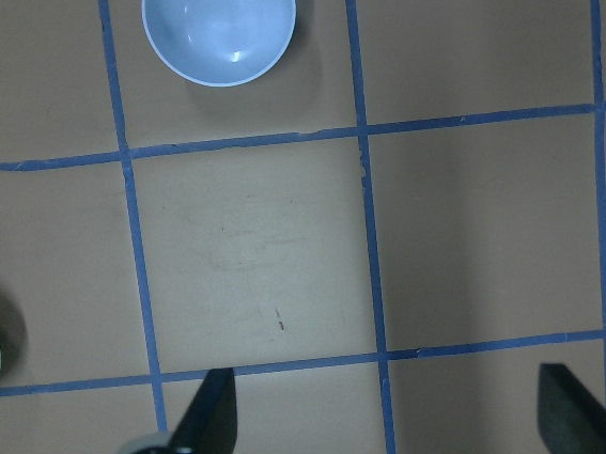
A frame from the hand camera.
the blue bowl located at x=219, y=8 offset from gripper (L/R) (mm; count right as positive)	-136
distance camera to the blue bowl (mm)	480
the blue bowl up/down from approach axis (gripper frame) (mm; use signs: + is up)	205
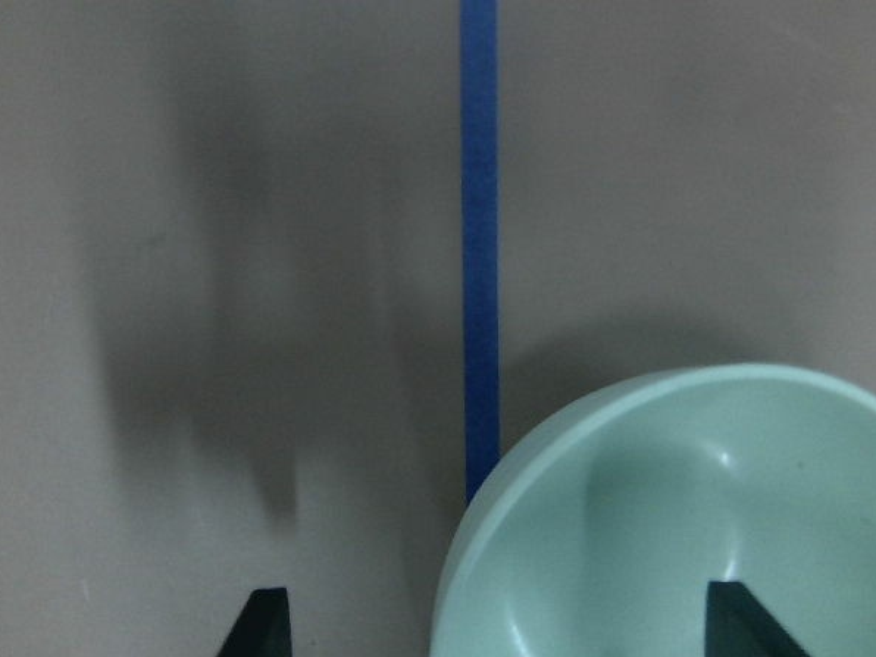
the green bowl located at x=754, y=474 offset from gripper (L/R) (mm; use signs: + is right)	76
distance camera to the green bowl (mm)	193
the green bowl up/down from approach axis (gripper frame) (mm; positive means up)	20
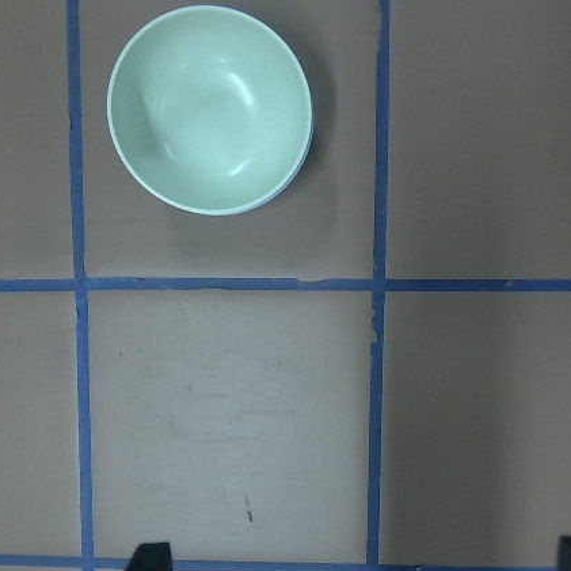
the bowl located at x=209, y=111 offset from gripper (L/R) (mm; count right as positive)	-94
distance camera to the bowl (mm)	484
the bowl up/down from approach axis (gripper frame) (mm; positive means up)	186
